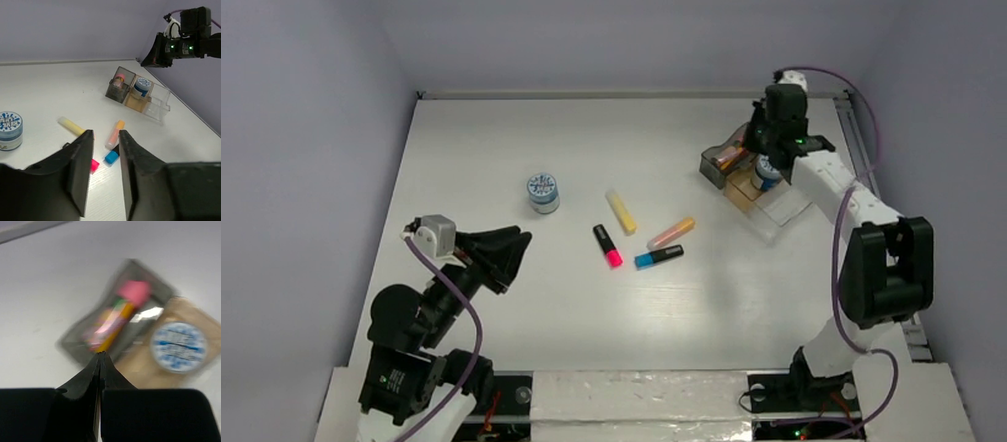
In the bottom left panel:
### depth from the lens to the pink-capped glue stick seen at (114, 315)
0.259 metres

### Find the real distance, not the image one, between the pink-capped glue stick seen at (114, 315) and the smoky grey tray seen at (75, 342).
0.091 metres

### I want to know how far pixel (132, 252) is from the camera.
0.307 metres

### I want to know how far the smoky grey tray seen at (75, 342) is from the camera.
0.309 metres

